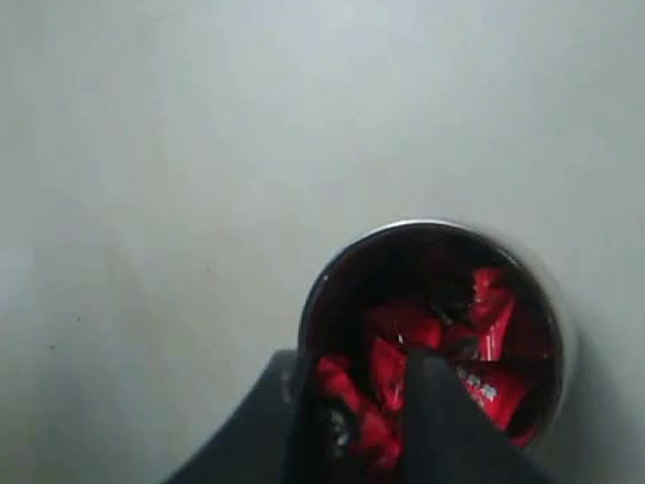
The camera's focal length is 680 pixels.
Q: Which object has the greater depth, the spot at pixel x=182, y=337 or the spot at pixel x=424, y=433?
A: Probably the spot at pixel x=182, y=337.
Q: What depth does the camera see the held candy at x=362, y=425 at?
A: About 0.10 m.
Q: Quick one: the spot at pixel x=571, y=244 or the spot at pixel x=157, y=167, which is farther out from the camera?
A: Looks like the spot at pixel x=157, y=167.
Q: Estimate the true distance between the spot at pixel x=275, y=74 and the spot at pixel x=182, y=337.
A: Looks like 0.12 m.
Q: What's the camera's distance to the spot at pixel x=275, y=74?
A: Around 0.28 m.
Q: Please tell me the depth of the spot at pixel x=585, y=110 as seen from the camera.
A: It's about 0.24 m away.
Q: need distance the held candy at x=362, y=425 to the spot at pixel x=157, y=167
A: Roughly 0.22 m in a straight line.
